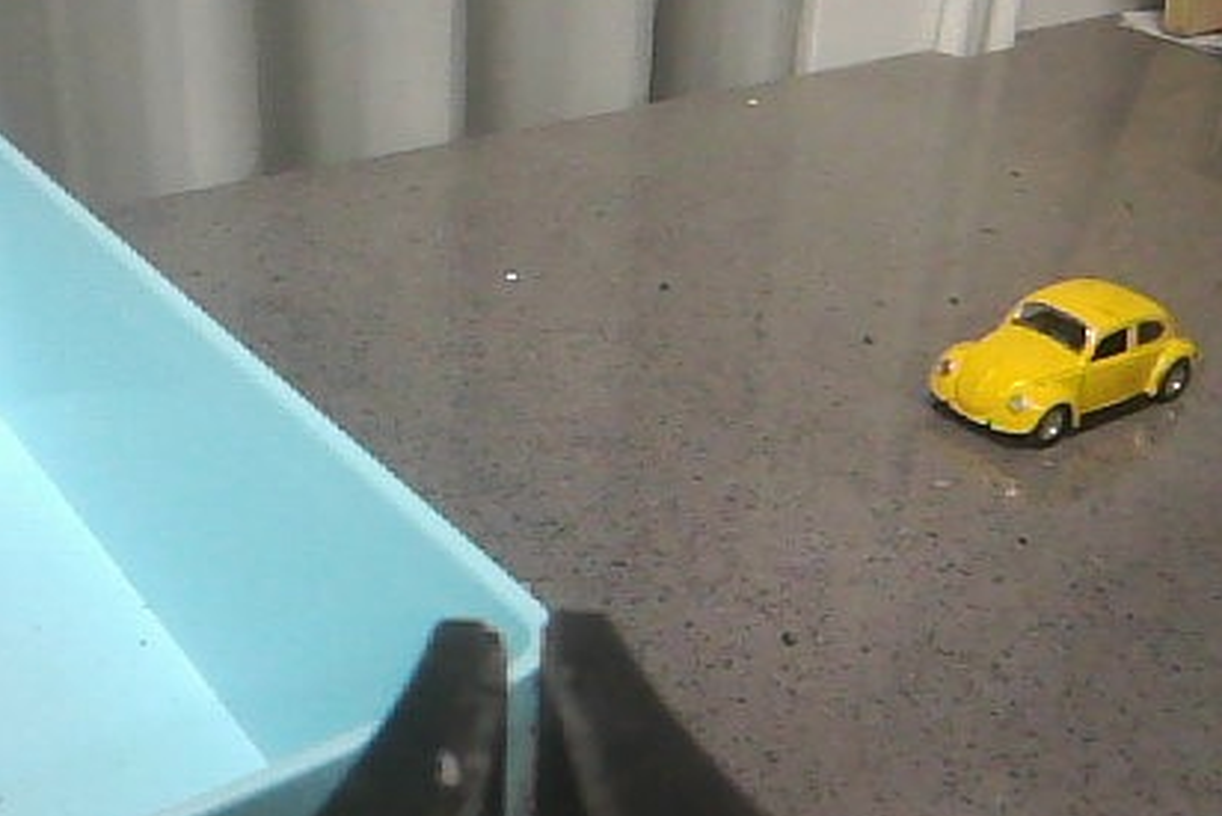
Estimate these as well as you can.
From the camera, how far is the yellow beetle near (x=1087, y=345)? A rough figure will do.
From the viewpoint of this photo, the yellow beetle near (x=1087, y=345) is 52 cm away.
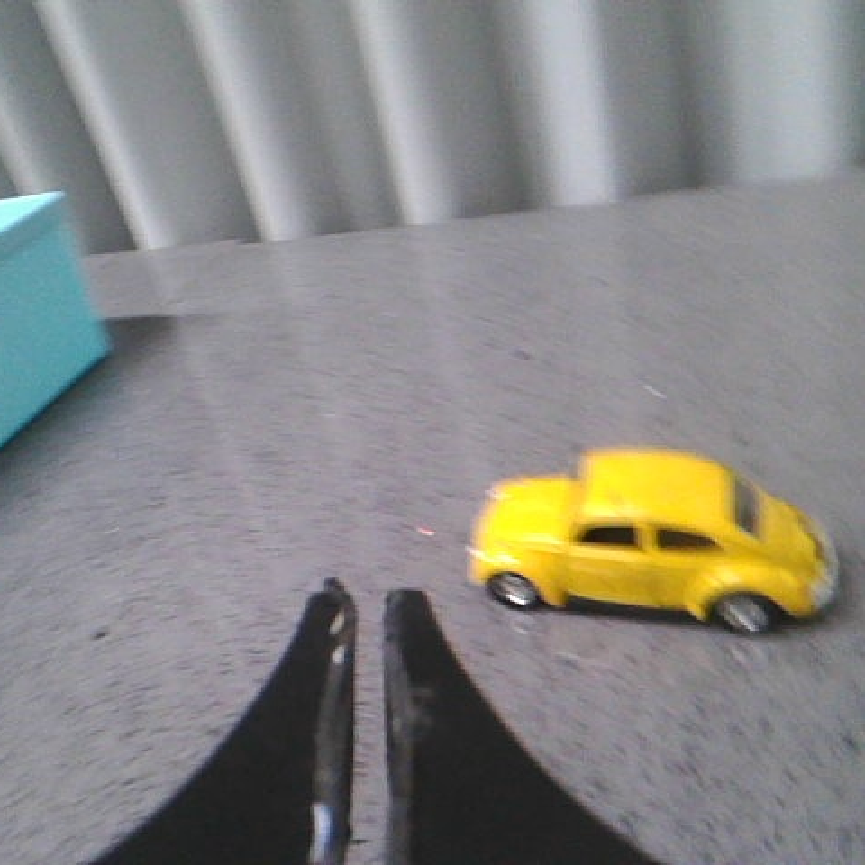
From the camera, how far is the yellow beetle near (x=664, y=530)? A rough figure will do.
From the viewpoint of this photo, the yellow beetle near (x=664, y=530) is 26 cm away.
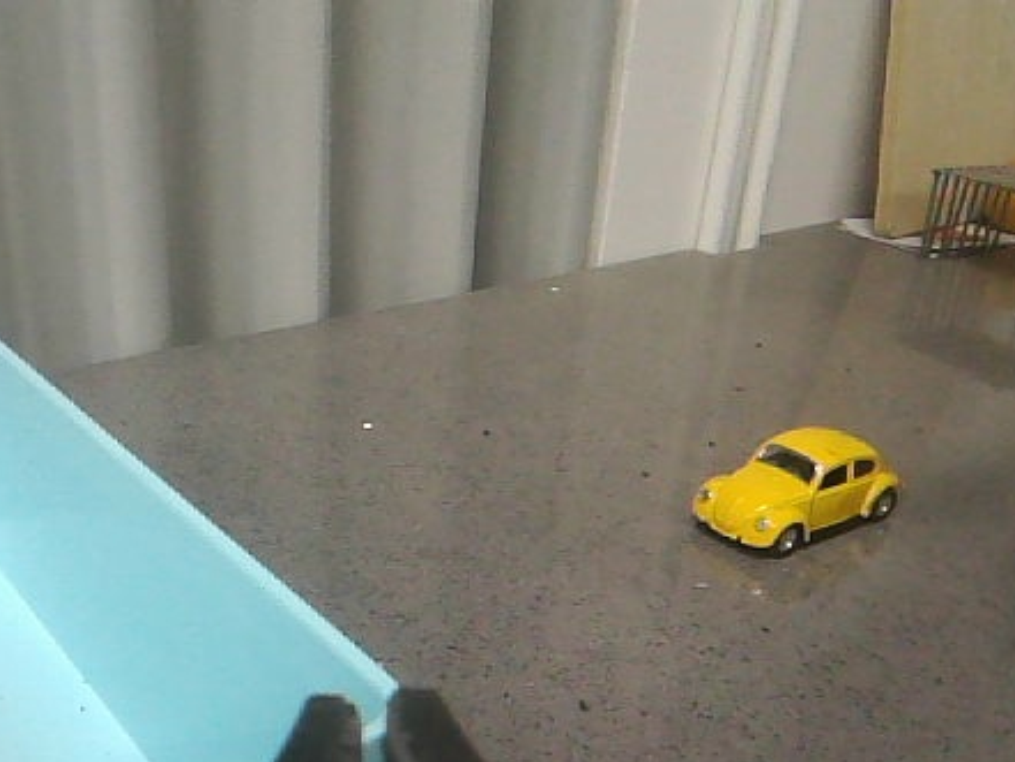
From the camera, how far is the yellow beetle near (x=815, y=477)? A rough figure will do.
From the viewpoint of this photo, the yellow beetle near (x=815, y=477) is 51 cm away.
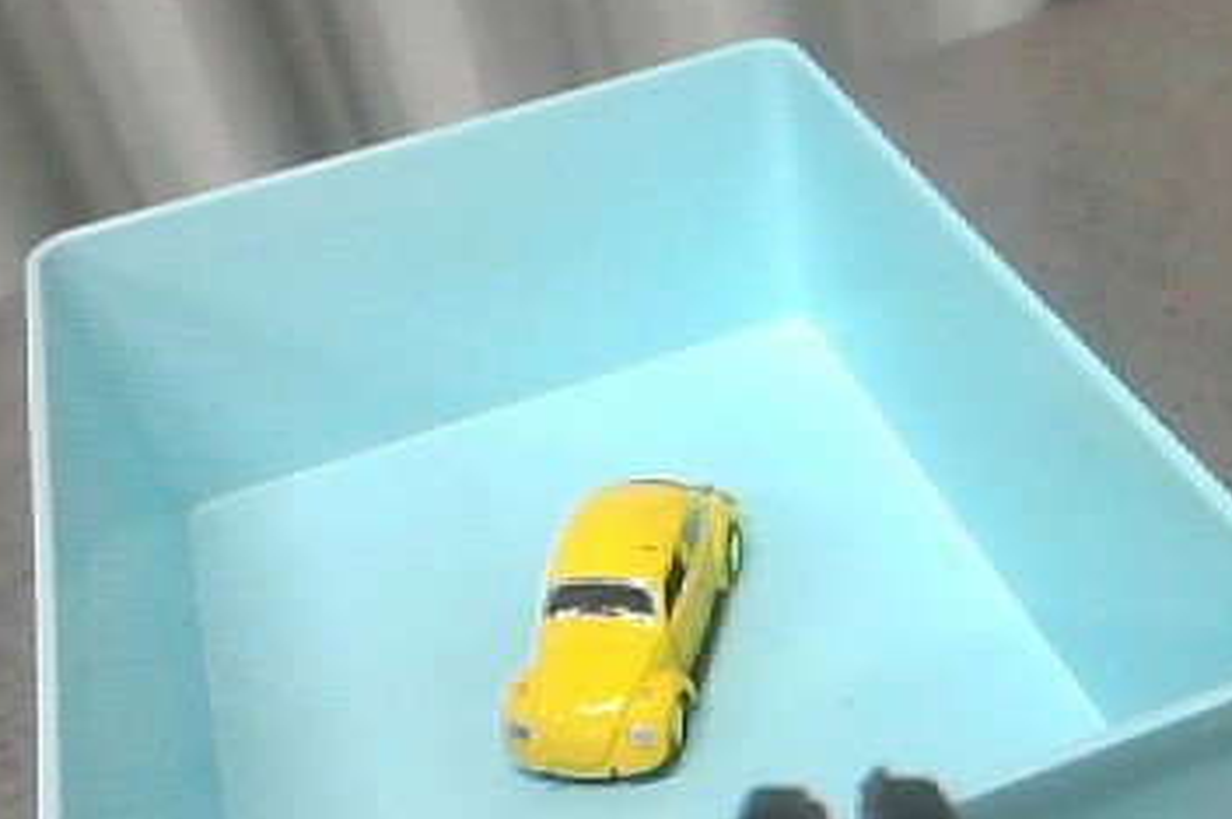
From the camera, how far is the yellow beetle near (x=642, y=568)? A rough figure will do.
From the viewpoint of this photo, the yellow beetle near (x=642, y=568) is 45 cm away.
